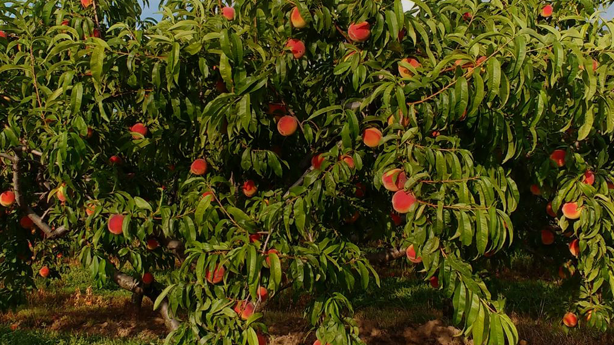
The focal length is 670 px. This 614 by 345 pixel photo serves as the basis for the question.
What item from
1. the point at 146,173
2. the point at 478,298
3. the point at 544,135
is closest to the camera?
the point at 478,298

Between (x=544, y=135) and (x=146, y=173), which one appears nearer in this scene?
(x=544, y=135)

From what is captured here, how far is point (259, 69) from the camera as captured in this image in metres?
2.86

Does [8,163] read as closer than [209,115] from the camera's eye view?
No

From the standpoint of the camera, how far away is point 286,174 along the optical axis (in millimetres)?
3618

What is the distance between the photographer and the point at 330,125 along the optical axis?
3.22 m

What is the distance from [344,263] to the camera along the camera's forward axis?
2958mm

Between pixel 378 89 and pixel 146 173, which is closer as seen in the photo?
pixel 378 89

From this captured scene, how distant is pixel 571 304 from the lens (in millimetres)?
4289

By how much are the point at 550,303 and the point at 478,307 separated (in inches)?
360

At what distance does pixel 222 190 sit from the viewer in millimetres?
3531

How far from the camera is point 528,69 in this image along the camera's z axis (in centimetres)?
241

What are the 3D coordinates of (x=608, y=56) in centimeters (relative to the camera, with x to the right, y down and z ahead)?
(121, -47, 273)

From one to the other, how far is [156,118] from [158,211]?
48cm

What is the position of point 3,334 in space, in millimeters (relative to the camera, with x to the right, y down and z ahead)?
(-3791, 2020, 8292)

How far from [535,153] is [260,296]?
1.51 m

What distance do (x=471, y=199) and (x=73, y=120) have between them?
1698 millimetres

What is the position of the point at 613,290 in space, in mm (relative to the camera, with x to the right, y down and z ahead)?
(1535, 592, 3463)

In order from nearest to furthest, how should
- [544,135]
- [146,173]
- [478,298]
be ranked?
[478,298] → [544,135] → [146,173]

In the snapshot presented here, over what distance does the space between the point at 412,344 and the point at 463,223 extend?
6.84 m

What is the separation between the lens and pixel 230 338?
2878mm

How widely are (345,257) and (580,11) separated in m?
2.40

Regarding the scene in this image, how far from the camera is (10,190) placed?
3873mm
